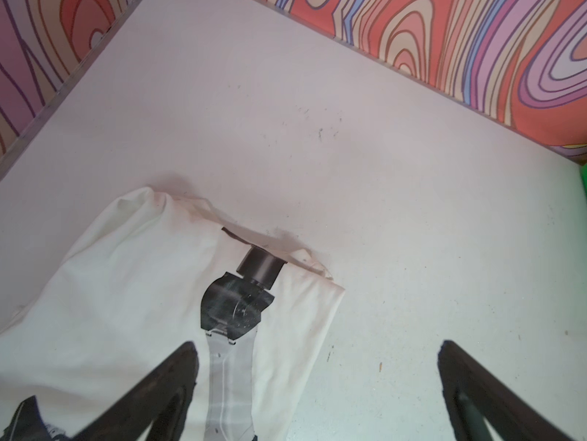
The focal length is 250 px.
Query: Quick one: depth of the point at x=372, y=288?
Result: It's about 32.5 cm away.
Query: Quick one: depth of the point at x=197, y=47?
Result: It's about 38.3 cm away.
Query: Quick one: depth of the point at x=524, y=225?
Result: It's about 42.2 cm away.
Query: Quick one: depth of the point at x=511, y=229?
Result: It's about 41.1 cm away.
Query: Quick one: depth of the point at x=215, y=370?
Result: It's about 23.4 cm away.
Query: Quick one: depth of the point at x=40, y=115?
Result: It's about 35.6 cm away.
